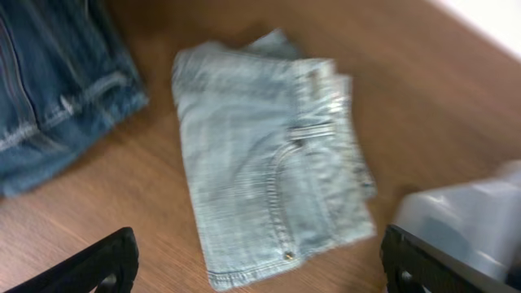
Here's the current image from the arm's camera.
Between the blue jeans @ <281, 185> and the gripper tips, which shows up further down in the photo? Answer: the gripper tips
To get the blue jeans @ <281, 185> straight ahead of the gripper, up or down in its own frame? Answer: down
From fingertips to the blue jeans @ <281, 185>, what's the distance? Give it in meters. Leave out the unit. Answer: 0.171
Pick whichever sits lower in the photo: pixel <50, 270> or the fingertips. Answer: pixel <50, 270>
